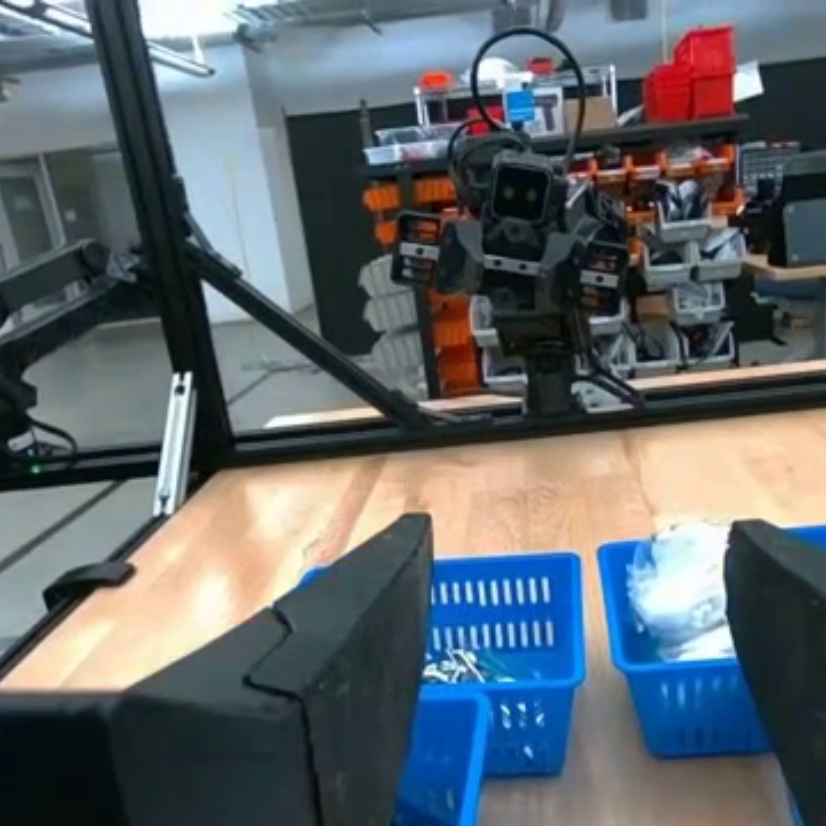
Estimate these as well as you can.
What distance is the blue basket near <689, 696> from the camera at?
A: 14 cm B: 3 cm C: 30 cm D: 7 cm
C
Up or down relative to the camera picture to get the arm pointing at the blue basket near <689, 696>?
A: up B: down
B
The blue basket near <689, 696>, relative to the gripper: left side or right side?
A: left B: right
B
